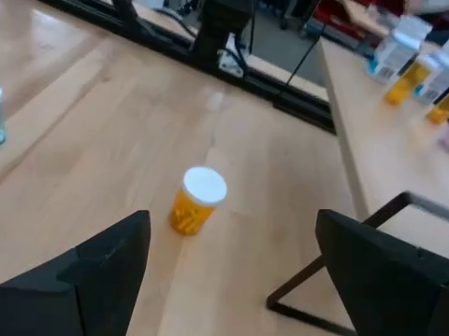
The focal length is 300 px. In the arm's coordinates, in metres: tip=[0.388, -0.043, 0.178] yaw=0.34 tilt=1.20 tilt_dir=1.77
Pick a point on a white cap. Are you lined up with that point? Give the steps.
White cap: pixel (205, 186)
Going straight down, the gripper lands: below the picture
Offset right in the picture ≈ 0.033 m
Offset up in the picture ≈ 0.135 m
Picture right, in the arm's axes = (cos(yaw), sin(yaw)) = (cos(0.34), sin(0.34)) = (0.943, 0.333)
Picture up, in the arm's axes = (-sin(yaw), cos(yaw)) = (-0.333, 0.943)
Move = offset right * picture right + offset up * picture up = 0.033 * (0.943, 0.333) + 0.135 * (-0.333, 0.943) = (-0.014, 0.138) m
Goal = tip + move = (0.388, -0.043) + (-0.014, 0.138) = (0.374, 0.095) m
Length of the move = sqrt((-0.014)^2 + 0.138^2) = 0.139 m
Lined up (within 0.02 m)? 0.139 >= 0.02, so no
